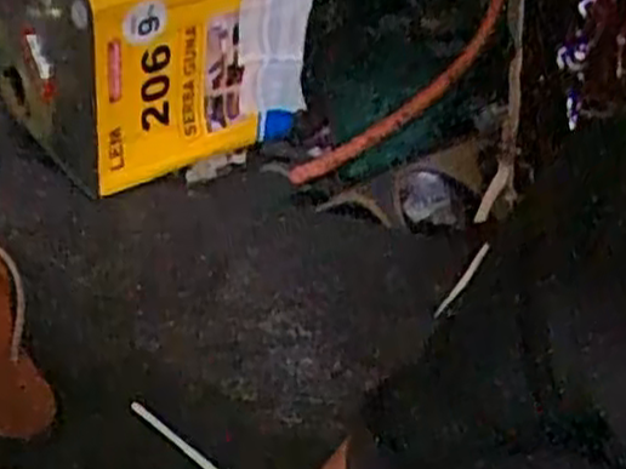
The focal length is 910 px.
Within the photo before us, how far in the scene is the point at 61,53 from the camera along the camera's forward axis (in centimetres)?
90.8

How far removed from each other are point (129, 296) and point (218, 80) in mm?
341

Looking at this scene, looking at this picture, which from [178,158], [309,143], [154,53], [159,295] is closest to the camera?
[159,295]

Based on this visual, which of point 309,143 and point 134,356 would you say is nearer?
point 134,356

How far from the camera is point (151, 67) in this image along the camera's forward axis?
2.997ft

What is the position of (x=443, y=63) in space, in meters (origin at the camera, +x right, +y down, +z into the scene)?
(0.158, -0.208, 1.124)

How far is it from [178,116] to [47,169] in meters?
0.16

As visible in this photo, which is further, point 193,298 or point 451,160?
point 451,160

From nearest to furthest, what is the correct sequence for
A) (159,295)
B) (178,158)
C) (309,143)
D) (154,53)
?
(159,295) < (154,53) < (178,158) < (309,143)

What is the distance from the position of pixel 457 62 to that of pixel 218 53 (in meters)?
0.31

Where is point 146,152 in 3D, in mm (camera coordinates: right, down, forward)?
(-179, -88, 970)

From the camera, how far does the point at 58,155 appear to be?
3.307 ft

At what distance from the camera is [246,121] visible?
1068 millimetres

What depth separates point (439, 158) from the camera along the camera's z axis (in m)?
1.07

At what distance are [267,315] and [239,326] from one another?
0.03 meters

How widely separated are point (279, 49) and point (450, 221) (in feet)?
0.96

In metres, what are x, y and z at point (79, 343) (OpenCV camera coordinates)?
(-0.205, 0.096, 0.793)

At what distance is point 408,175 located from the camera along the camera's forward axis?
103.6 centimetres

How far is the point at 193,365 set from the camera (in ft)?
2.75

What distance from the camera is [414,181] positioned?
1045 mm

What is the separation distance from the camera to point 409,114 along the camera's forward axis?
113.2 centimetres

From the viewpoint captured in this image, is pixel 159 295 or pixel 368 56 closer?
pixel 159 295

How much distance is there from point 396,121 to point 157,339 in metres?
0.46
